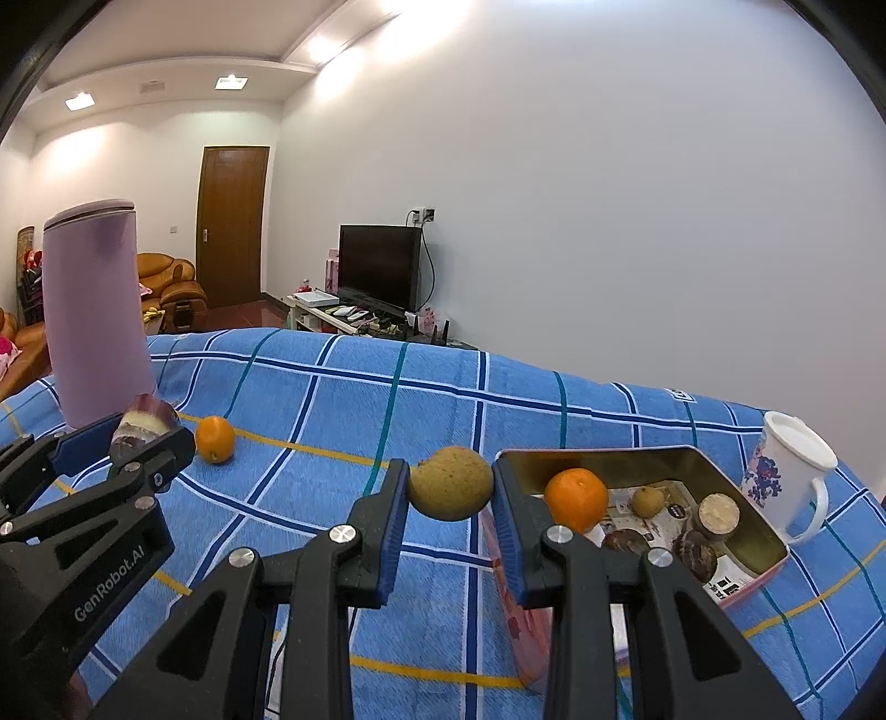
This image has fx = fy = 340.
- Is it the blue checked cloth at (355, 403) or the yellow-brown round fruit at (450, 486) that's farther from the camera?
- The blue checked cloth
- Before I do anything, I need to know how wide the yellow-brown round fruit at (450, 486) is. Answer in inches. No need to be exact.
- 1 in
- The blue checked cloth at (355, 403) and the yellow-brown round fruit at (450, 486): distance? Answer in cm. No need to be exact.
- 21 cm
